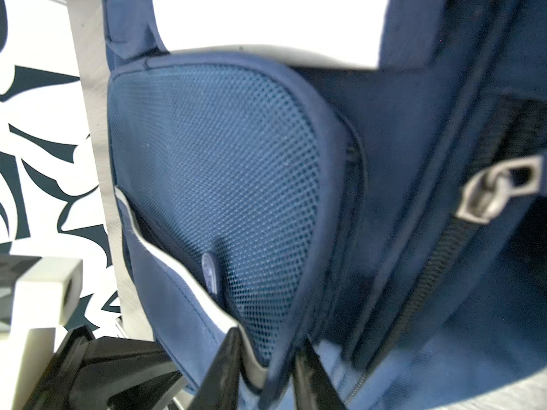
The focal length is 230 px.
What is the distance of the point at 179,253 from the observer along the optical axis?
0.122 m

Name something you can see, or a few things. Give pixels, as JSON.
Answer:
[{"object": "blue mesh pocket", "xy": [216, 184]}]

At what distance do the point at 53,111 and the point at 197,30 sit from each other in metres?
0.647

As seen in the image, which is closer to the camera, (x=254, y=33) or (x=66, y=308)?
(x=254, y=33)

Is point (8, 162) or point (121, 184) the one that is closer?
point (121, 184)

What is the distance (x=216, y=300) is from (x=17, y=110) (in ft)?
2.210

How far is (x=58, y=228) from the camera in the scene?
541 millimetres

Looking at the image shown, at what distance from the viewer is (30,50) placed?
0.474 meters

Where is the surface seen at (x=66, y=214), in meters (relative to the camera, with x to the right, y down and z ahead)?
(-0.499, 0.021, 0.547)

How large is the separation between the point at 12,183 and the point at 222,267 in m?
0.659

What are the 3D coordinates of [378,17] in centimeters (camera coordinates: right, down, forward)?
(2.2, -3.7, 4.8)

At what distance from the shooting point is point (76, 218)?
1.841 ft

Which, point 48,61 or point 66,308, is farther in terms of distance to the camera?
point 48,61

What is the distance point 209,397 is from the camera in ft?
0.198

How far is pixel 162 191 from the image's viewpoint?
126 mm

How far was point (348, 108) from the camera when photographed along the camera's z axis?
63 millimetres

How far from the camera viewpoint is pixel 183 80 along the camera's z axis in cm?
9.0

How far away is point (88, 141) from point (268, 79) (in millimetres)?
680
